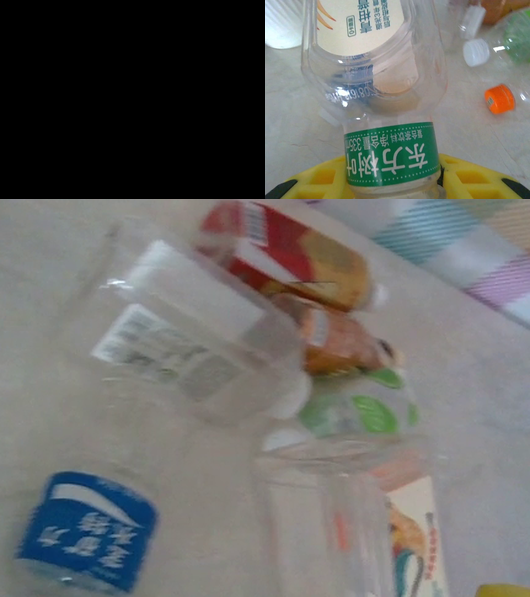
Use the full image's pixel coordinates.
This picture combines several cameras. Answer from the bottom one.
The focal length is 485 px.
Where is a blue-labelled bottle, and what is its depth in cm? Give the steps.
Pixel: (82, 544)
Endpoints: (33, 509), (149, 544)
Apparent size = sqrt((149 - 33)^2 + (544 - 509)^2) = 121 px
Actual size: about 5.9 cm
Distance from the camera = focal length * actual size / apparent size = 485 * 5.9 / 121 = 23.6 cm
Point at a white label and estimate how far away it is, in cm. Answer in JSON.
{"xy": [133, 338], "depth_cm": 28.7}
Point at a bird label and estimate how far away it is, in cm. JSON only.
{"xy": [401, 587], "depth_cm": 16.8}
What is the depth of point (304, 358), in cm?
36.8
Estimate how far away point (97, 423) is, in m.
0.311
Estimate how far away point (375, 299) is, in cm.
44.7
